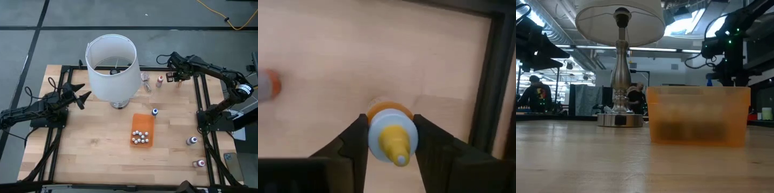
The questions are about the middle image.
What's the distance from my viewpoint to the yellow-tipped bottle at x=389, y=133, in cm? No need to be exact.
It's 8 cm away.
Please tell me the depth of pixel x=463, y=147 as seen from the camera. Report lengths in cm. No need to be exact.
Depth: 7 cm.
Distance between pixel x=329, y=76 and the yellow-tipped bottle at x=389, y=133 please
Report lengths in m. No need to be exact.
About 0.13 m.
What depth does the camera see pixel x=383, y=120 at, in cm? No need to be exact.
9 cm from the camera.
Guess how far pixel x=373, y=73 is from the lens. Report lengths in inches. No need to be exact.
Close to 8 in.
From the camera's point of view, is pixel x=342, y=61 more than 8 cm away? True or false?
True.
